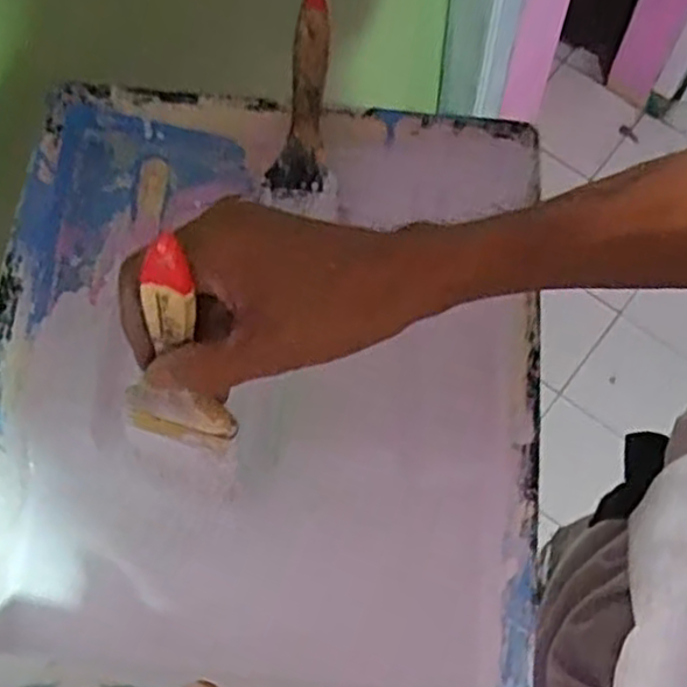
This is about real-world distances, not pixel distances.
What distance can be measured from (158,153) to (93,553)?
0.25m

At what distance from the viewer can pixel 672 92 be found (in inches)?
104.03

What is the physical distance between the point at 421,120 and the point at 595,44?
2447mm

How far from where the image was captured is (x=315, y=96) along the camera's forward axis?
0.50m

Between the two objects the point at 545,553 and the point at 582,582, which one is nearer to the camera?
the point at 582,582

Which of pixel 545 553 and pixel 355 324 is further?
pixel 545 553

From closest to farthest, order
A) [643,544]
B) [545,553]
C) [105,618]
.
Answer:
[643,544], [105,618], [545,553]

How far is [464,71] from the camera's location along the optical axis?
1163 millimetres

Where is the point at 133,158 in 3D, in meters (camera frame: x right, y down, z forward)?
(-0.131, -0.115, 0.521)

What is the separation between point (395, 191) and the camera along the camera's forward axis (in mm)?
523

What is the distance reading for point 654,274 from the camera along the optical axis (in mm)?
388

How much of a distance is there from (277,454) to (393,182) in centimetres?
19.1

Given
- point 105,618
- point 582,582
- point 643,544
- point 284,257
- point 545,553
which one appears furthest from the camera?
point 545,553

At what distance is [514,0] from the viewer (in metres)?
1.08

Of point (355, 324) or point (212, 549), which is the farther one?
point (212, 549)

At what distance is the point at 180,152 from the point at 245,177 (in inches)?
1.69

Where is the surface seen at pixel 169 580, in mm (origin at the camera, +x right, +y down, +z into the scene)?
(-96, 130, 439)

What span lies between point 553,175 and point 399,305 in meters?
2.49

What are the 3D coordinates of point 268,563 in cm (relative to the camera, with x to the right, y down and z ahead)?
(-4.1, 12.2, 44.1)

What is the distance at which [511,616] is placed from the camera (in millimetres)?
394

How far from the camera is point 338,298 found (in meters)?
0.34

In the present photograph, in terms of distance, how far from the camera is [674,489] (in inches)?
14.60

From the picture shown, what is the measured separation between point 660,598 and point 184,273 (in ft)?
0.83
